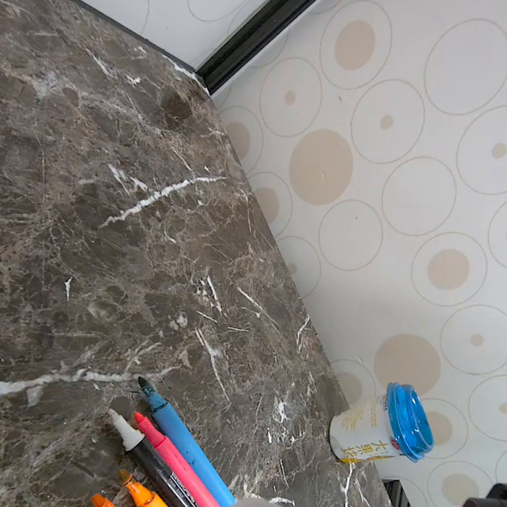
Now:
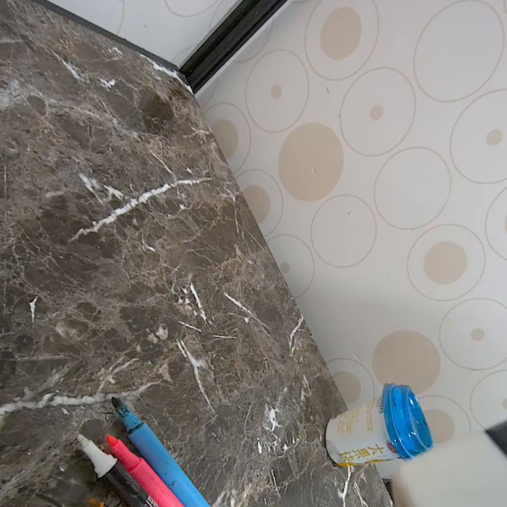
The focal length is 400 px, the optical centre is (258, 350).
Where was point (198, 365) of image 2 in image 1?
[214, 354]
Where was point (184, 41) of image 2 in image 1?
[203, 45]
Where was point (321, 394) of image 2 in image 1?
[325, 392]
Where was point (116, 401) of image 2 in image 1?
[142, 381]
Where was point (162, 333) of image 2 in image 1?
[182, 321]
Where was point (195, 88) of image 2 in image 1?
[211, 90]
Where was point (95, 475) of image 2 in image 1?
[123, 448]
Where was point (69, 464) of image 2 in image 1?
[100, 436]
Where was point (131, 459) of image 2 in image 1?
[156, 436]
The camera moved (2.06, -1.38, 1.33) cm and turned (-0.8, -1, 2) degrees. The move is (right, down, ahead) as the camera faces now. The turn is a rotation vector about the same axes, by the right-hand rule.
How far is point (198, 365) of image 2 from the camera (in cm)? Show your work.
Match in image 1: (214, 354)
Lens distortion: small
Without the rotation = (214, 354) rotated by (0.8, 1, -2) degrees = (221, 350)
Disparity in x = 221 - 198 = 23 px
Pixels from centre = 221 - 258 = -37 px
Depth = (focal length × move right - pixels from centre × move ahead) / disparity = (400 × 2.06 - (-37) × 1.33) / 23 = (824 - (-49.21)) / 23 = 873.21 / 23 = 38.0 cm
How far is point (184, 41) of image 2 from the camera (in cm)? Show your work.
Match in image 1: (203, 45)
Lens distortion: small, but non-square pixels can throw off triangulation
Estimated depth ≈ 58.0 cm
